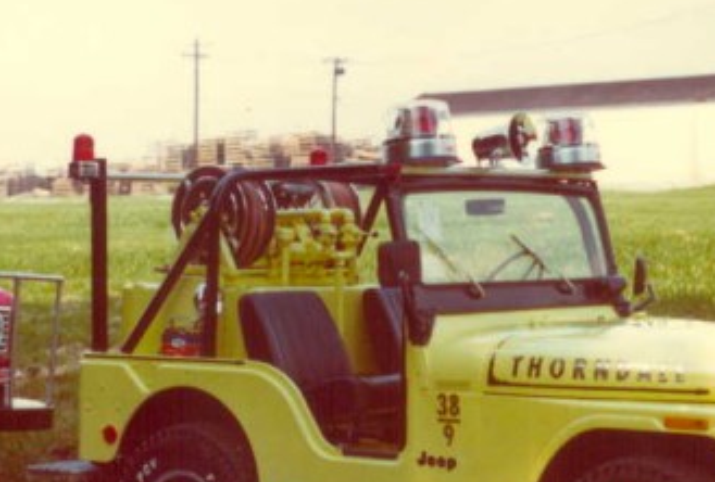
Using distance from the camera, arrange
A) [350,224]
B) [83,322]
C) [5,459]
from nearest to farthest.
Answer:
[350,224] → [5,459] → [83,322]

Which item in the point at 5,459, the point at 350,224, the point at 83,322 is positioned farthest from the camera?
the point at 83,322

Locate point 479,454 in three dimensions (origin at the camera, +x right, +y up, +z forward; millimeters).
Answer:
(448, -788, 7079)

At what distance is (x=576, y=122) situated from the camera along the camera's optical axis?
27.2ft

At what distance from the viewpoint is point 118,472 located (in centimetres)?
827

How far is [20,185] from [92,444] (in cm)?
271

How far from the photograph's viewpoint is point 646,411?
6.69m

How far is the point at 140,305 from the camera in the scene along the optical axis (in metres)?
8.69

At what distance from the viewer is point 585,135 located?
8.25 meters

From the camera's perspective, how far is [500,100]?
32.7ft

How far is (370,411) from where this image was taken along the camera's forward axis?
26.1 ft

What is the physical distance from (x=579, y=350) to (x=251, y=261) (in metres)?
1.91

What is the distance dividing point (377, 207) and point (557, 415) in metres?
1.60

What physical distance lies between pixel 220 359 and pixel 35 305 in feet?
26.9

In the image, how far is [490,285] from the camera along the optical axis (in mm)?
7699

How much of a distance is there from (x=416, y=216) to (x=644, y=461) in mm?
1514

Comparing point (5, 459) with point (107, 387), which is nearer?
point (107, 387)

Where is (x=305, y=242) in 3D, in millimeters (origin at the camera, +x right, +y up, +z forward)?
(-227, -5, 8422)

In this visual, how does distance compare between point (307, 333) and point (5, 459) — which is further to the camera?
point (5, 459)

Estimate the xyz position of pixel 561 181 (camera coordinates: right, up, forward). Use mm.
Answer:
(873, 256, 8231)

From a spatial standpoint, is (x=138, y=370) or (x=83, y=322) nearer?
(x=138, y=370)

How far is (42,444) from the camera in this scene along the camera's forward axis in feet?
41.7

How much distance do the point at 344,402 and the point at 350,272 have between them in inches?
32.1
